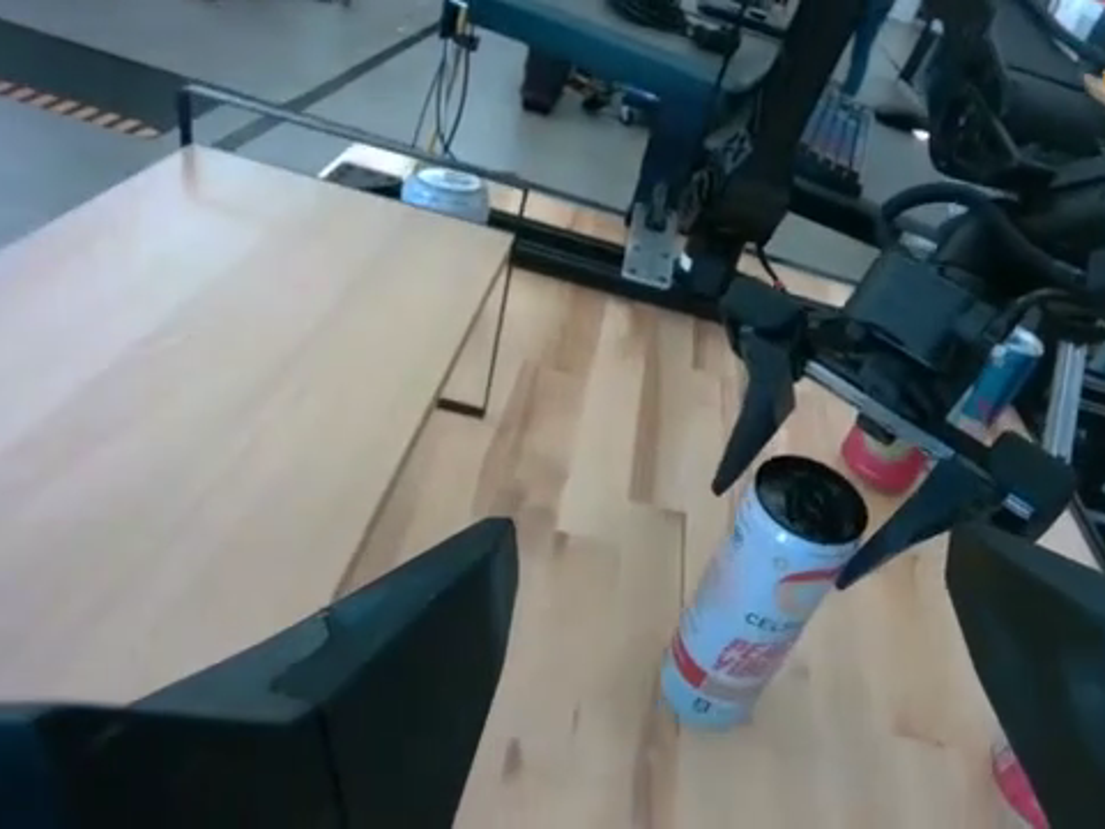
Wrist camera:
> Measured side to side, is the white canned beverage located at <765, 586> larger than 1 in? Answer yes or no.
yes
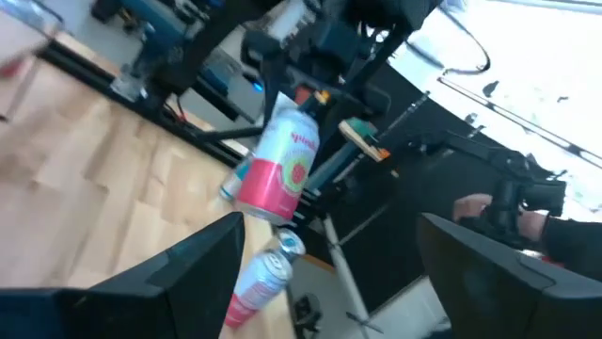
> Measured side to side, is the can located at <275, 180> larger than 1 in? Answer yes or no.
yes
